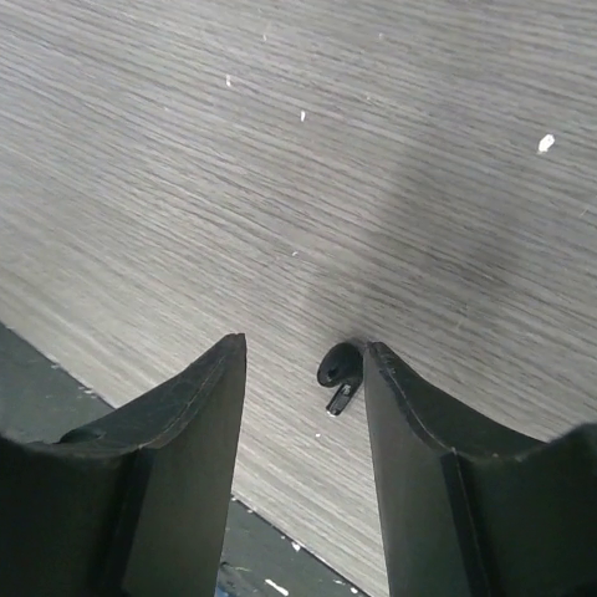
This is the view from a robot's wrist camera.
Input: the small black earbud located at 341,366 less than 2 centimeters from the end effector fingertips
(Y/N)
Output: N
